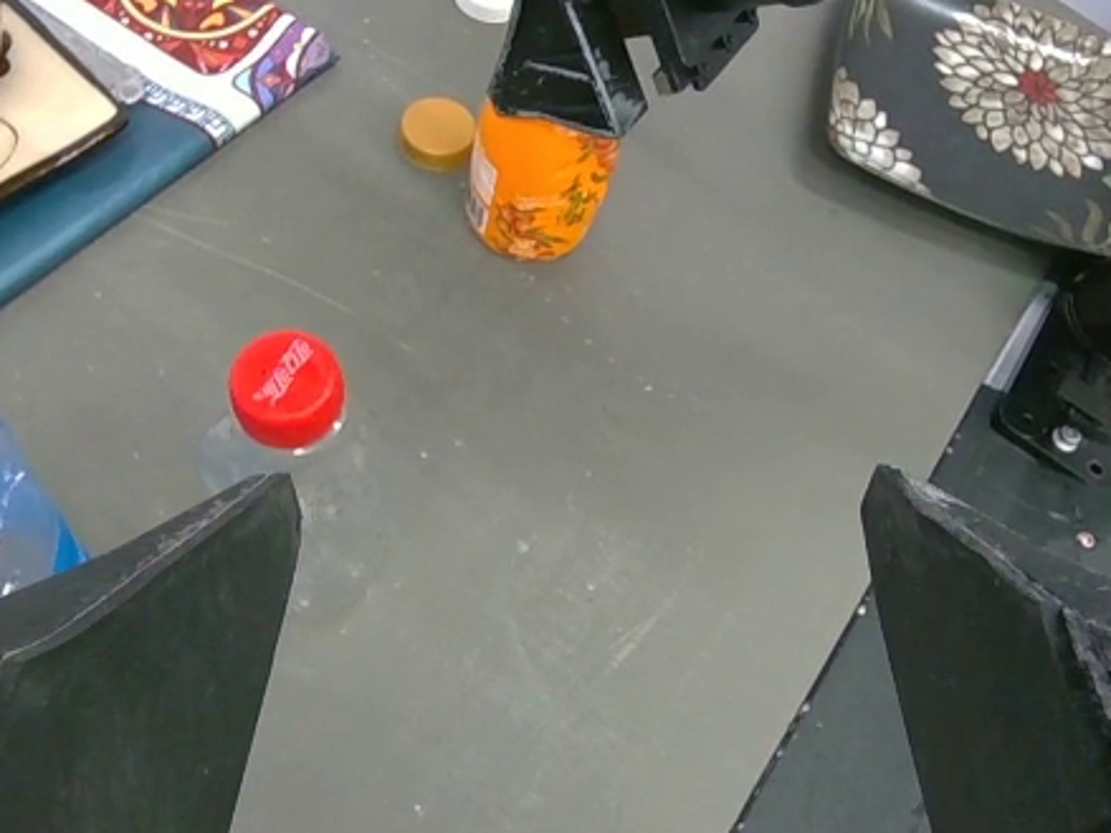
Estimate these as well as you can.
The red cap seen at (x=289, y=391) is roughly 0.029 metres across.
The depth of the orange juice bottle seen at (x=542, y=175) is 0.432 metres.
